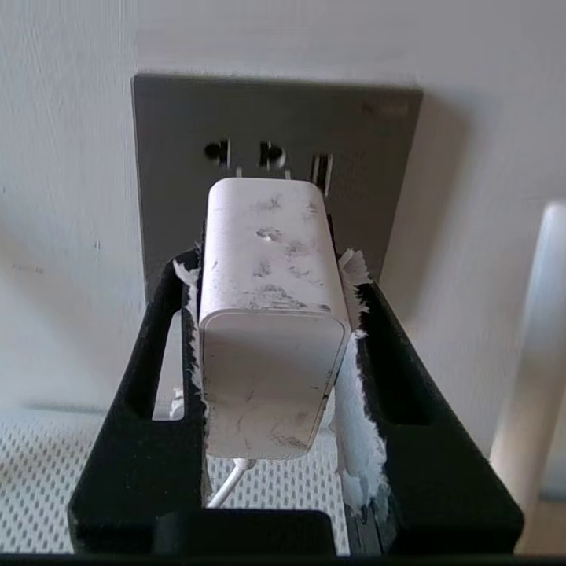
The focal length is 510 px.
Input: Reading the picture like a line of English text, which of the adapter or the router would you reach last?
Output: the adapter
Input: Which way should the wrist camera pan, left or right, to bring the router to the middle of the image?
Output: left
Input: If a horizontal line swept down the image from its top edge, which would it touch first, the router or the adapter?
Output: the adapter
